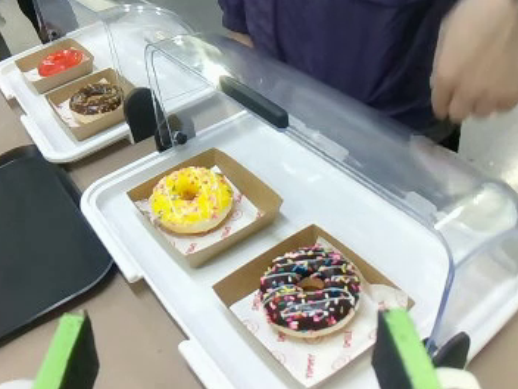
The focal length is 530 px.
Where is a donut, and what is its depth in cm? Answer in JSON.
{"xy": [309, 288], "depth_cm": 46.1}
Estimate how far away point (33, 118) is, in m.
0.848
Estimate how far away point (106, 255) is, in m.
0.589
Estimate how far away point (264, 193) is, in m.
0.592
